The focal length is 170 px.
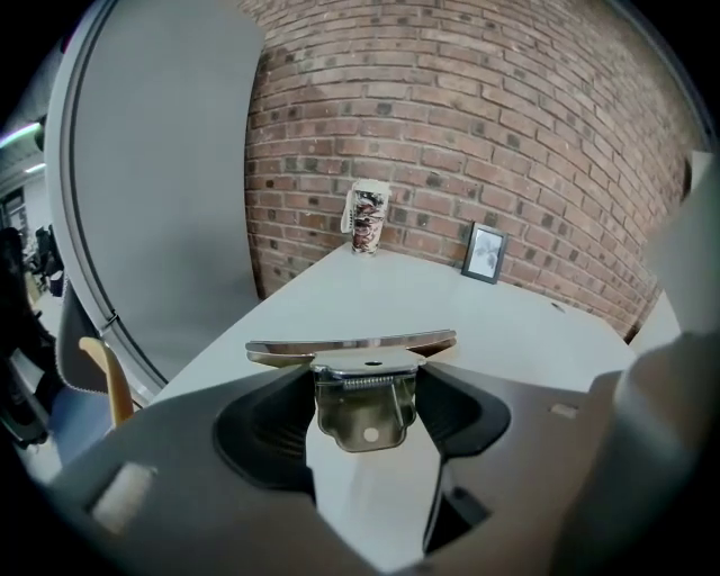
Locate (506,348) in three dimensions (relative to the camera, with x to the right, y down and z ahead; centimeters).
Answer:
(23.4, 10.1, 21.7)

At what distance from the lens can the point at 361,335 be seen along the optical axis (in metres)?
0.22

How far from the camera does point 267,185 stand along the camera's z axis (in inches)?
20.25

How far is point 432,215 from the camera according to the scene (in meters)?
0.44

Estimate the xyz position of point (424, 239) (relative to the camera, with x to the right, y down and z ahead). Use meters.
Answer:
(0.186, -0.138, 0.477)

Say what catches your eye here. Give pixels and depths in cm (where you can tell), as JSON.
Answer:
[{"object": "metal clip", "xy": [358, 380]}, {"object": "brick wall", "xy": [506, 124]}, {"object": "paper cup", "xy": [366, 217], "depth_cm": 37.9}]

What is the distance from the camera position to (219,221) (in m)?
0.42

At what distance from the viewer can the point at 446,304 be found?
0.30 meters

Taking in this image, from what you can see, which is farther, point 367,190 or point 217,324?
point 217,324

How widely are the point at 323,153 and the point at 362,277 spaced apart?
400 millimetres

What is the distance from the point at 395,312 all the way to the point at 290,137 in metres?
0.60

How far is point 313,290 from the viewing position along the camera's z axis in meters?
0.28

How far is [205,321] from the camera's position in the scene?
446mm

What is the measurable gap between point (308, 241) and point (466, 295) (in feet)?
1.69

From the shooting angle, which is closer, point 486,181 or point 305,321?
point 305,321

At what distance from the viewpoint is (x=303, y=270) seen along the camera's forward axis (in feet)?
2.13

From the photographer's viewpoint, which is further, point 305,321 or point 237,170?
point 237,170

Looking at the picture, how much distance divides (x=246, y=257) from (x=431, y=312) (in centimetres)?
65.8
